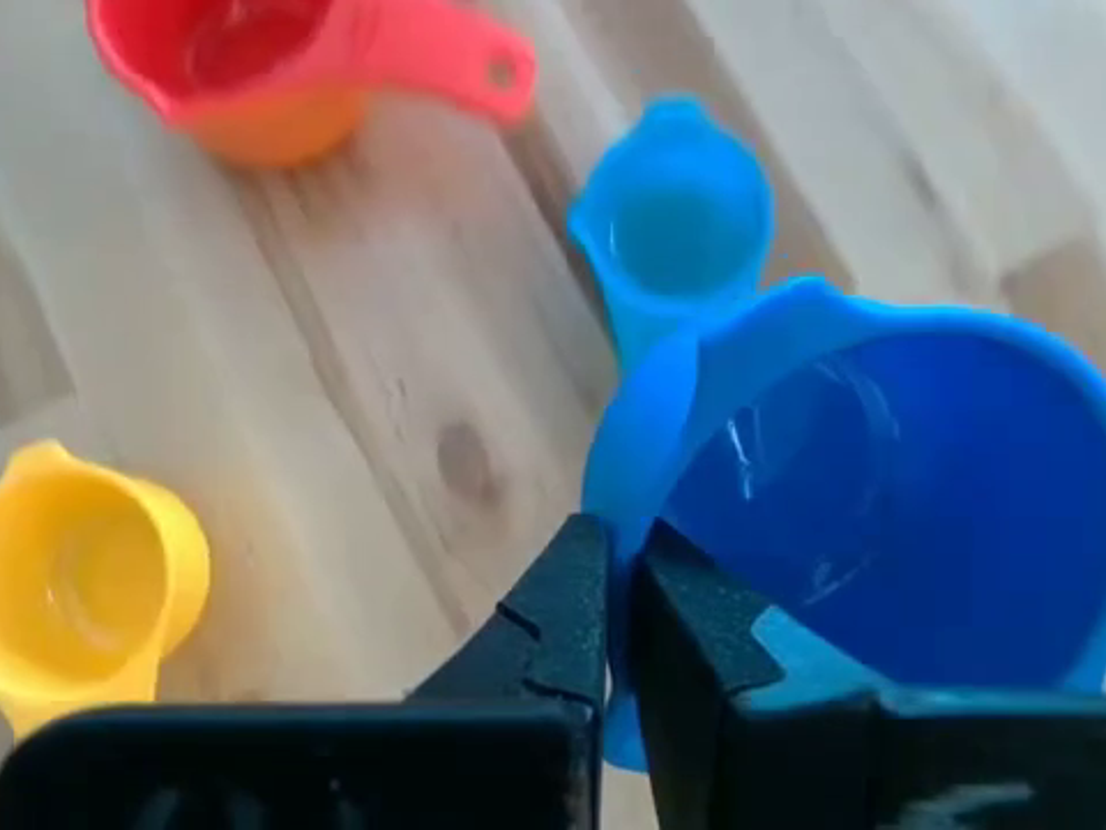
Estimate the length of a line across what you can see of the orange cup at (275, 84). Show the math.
Actual size ≈ 12.5 cm
Edge pixels: (125, 84), (533, 84)
Size in the image = 533 - 125 = 408 px
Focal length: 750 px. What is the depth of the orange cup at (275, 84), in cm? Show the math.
Distance from the camera = focal length × actual size / size in the image = 750 × 12.5 / 408 = 23.0 cm
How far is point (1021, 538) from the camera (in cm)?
12.5
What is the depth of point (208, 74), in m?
0.27
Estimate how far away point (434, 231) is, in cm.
27.6
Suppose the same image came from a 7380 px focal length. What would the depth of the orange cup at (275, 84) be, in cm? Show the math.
Distance from the camera = focal length × actual size / size in the image = 7380 × 12.5 / 408 = 226.1 cm
